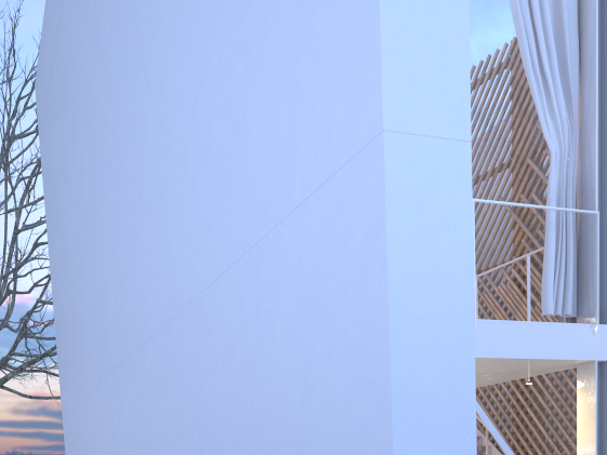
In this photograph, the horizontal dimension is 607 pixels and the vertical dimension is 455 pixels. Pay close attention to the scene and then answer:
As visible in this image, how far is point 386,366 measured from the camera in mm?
1804

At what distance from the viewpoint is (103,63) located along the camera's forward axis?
17.6ft

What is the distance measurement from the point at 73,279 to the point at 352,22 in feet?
18.3

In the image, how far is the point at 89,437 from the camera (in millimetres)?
6755

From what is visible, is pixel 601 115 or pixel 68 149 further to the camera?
pixel 68 149

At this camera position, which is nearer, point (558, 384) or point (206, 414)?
point (206, 414)

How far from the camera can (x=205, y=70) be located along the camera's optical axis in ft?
10.7

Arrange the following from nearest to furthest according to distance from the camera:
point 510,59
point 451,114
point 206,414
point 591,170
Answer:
1. point 451,114
2. point 206,414
3. point 591,170
4. point 510,59

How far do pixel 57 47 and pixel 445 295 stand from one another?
240 inches

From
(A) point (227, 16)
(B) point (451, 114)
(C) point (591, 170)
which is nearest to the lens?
(B) point (451, 114)

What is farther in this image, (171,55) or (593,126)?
(593,126)

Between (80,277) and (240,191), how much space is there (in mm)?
4211

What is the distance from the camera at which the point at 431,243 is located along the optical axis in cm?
188

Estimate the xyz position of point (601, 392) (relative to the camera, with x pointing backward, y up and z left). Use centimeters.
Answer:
(-425, -72, -142)

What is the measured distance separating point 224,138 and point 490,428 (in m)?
1.20

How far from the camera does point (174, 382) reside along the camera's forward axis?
12.4ft

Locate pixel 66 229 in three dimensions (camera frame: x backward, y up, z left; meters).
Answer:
(-7.55, -0.05, 1.81)

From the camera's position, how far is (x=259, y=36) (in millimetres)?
2703

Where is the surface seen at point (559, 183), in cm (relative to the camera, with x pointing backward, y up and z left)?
(-449, 20, -119)

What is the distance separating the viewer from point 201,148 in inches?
130

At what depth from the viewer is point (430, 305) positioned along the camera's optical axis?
6.06 ft

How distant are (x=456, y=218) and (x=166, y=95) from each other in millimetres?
2150

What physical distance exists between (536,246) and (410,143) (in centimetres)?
592
